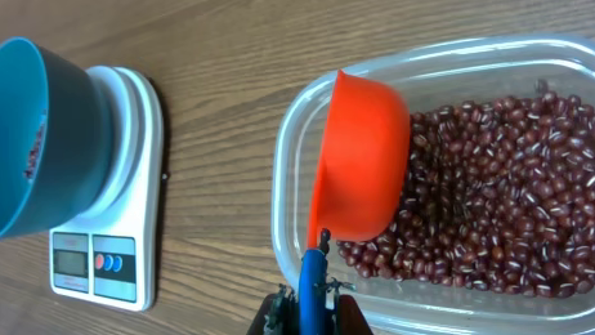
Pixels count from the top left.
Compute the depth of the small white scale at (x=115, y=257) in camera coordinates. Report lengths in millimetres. Roughly 378 mm
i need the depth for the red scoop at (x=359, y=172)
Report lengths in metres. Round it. Roughly 0.14 m
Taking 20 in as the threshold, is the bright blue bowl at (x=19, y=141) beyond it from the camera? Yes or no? No
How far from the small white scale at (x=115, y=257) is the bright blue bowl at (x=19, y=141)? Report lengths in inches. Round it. Roughly 6 in
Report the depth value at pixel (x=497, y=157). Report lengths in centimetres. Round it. Roughly 19 cm
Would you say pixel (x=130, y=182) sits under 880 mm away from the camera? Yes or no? Yes
